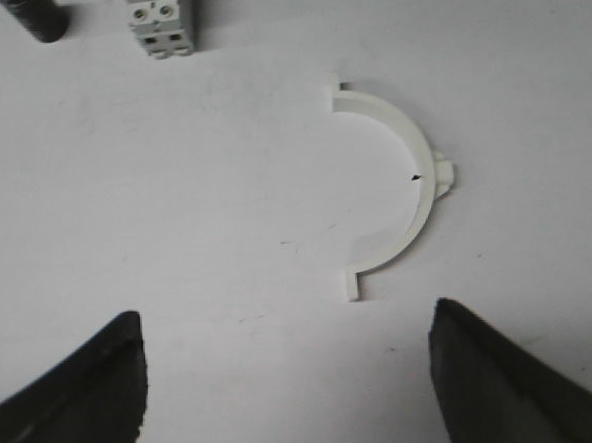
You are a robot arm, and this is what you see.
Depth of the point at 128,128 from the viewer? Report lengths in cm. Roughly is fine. 37 cm
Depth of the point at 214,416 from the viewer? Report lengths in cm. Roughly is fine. 32 cm
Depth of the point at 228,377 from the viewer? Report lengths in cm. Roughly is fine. 32 cm
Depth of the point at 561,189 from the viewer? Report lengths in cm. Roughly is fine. 34 cm
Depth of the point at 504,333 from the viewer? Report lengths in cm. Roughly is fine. 32 cm
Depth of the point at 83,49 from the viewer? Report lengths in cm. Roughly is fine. 39 cm
